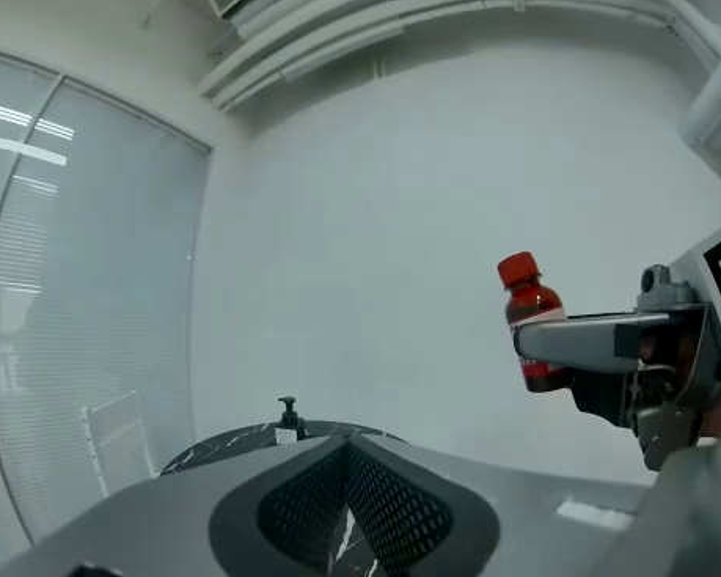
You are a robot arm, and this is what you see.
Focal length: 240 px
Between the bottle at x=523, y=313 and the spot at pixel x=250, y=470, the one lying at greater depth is the bottle at x=523, y=313.
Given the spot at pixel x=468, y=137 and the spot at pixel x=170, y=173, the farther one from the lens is the spot at pixel x=170, y=173.
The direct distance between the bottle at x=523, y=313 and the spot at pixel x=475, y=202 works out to 0.871 meters.
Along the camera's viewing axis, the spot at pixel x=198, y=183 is 1.289 meters out.
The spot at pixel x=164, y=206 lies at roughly 1.090 meters from the camera.
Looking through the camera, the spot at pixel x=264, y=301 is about 1.176 meters away.
